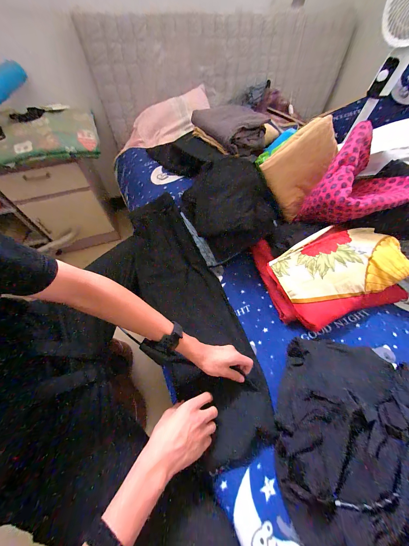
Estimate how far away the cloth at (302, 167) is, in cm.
65.4
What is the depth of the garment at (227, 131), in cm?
75.6
